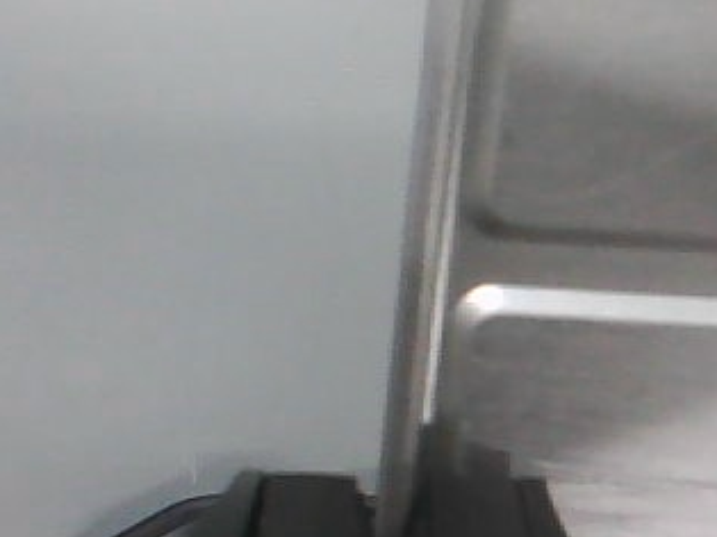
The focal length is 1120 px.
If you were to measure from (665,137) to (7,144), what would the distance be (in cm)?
86.0

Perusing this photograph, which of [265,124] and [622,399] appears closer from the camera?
[622,399]

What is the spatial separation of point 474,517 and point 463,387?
2.5 centimetres

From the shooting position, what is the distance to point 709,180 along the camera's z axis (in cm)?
12.3

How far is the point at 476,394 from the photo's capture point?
12.5 centimetres

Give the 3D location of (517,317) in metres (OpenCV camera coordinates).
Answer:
(0.018, 0.005, 0.123)

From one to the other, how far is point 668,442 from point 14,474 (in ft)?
2.83

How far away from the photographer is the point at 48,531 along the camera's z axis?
921 millimetres

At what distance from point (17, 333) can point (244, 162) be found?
23.1cm

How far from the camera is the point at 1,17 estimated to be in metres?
0.92

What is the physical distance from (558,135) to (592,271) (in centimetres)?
1.6

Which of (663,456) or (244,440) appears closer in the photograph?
(663,456)

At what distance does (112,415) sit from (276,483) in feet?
2.74

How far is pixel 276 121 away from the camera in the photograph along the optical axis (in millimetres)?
932

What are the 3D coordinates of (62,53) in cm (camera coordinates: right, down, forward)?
(-23.9, -17.4, 92.2)

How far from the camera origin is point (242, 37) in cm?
93.3

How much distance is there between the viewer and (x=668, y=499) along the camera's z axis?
0.13 m

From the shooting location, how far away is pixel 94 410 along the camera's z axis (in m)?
0.92

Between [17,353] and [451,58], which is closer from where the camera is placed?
[451,58]

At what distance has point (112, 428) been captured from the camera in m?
0.92

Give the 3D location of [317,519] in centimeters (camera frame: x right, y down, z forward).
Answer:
(-0.4, 2.4, 10.8)
